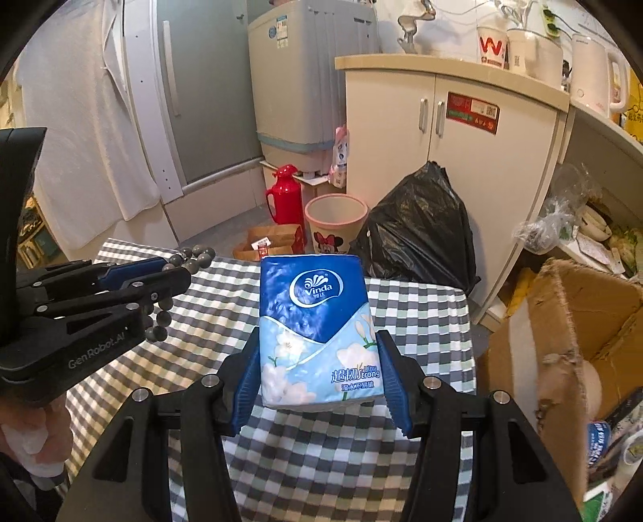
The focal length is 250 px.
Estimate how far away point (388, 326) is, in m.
0.214
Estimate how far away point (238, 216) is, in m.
1.363
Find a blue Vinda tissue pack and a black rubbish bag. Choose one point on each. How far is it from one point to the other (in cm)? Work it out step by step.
Blue Vinda tissue pack: at (318, 348), depth ≈ 9.8 cm
Black rubbish bag: at (416, 236), depth ≈ 62.7 cm
Difference across the image ≈ 28.2 cm
Depth difference = 62.7 - 9.8 = 52.9 cm
Straight-line distance = √(difference across the image² + depth difference²) = √(28.2² + 52.9²) = 59.9 cm
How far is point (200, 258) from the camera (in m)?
0.172
